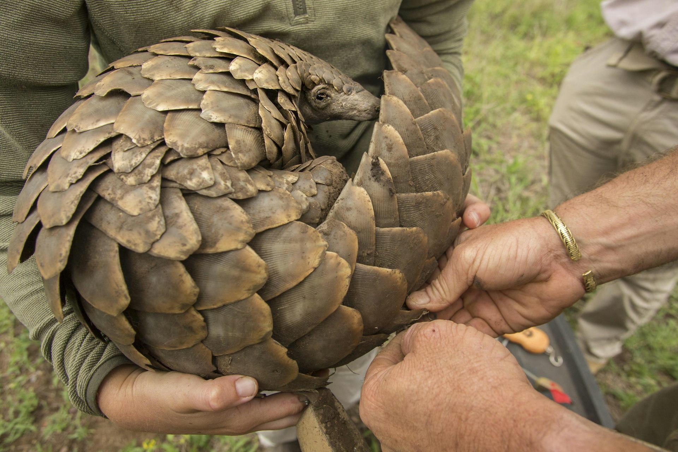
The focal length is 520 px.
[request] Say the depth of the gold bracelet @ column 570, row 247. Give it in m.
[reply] 0.362 m
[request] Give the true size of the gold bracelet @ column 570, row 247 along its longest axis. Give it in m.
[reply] 0.065 m
